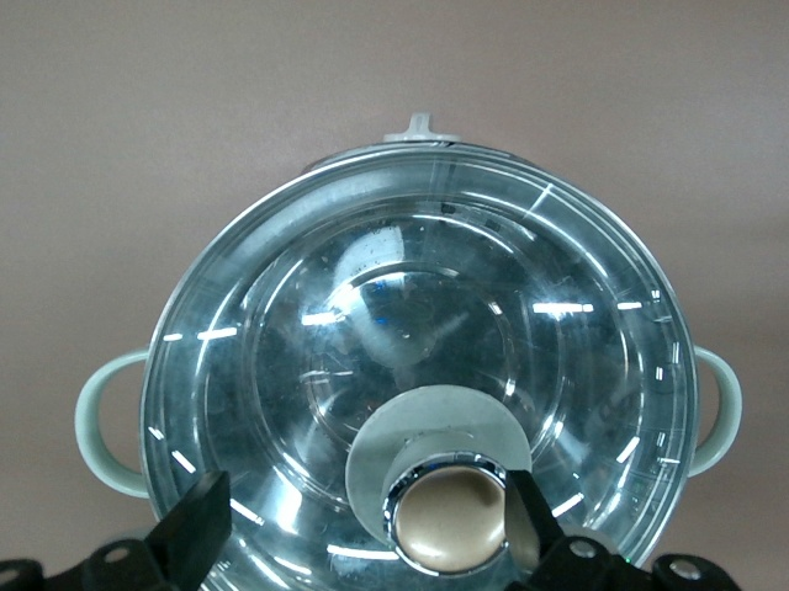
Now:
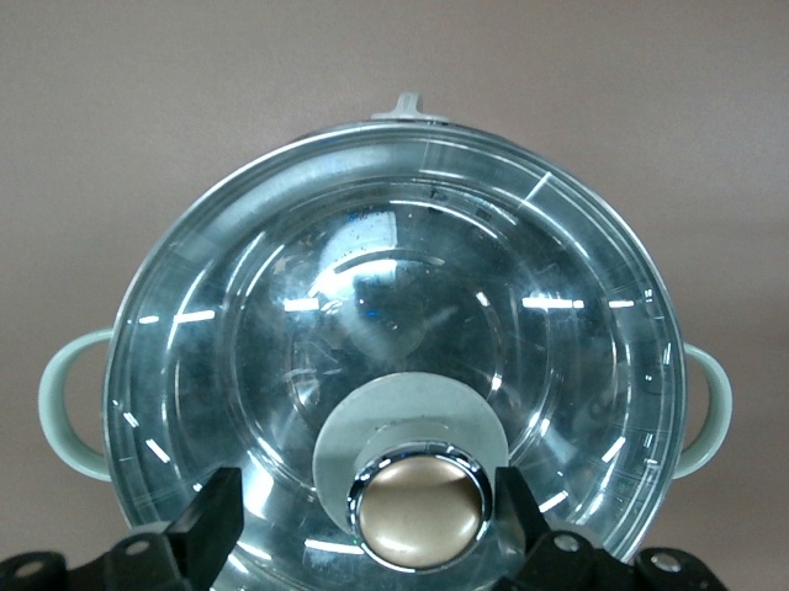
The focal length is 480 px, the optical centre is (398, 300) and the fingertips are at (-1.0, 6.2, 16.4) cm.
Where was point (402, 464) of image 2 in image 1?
[435, 475]
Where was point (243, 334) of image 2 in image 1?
[263, 349]
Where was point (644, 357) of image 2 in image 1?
[654, 358]
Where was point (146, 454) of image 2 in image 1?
[180, 472]
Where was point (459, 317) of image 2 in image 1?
[470, 324]
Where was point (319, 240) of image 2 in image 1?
[334, 256]
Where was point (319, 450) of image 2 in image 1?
[352, 462]
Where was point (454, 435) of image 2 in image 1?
[479, 443]
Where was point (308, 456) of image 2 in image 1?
[334, 467]
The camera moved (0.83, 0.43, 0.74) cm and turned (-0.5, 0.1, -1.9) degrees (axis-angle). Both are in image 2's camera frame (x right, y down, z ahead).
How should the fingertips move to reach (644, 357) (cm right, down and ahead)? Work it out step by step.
In image 1: (654, 358)
Lens distortion: small, but the point shifts too little to triangulate reliably
Depth ≈ 19.1 cm
Right of the camera = (x − centre x) × depth ÷ focal length = (644 − 398) × 19.1 ÷ 480 = 9.8 cm
Down from the camera = (y − centre y) × depth ÷ focal length = (357 − 300) × 19.1 ÷ 480 = 2.3 cm
Offset = (right, down, depth) − fingertips = (9.8, 2.3, 19.1) − (-1.0, 6.2, 16.4) = (10.8, -3.9, 2.7) cm
Between the fingers? no
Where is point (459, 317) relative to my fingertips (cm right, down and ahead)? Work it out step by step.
In image 1: (470, 324)
Lens distortion: small
With the camera's turn undone = (470, 324) rotated by (0.5, -0.1, 1.9) degrees = (468, 322)
Parallax in x = 468 − 459 = 9 px, too small to triangulate
Depth ≈ 20.3 cm
Right of the camera = (x − centre x) × depth ÷ focal length = (459 − 398) × 20.3 ÷ 480 = 2.6 cm
Down from the camera = (y − centre y) × depth ÷ focal length = (317 − 300) × 20.3 ÷ 480 = 0.7 cm
Offset = (right, down, depth) − fingertips = (2.6, 0.7, 20.3) − (-1.0, 6.2, 16.4) = (3.6, -5.5, 3.9) cm
Between the fingers? no
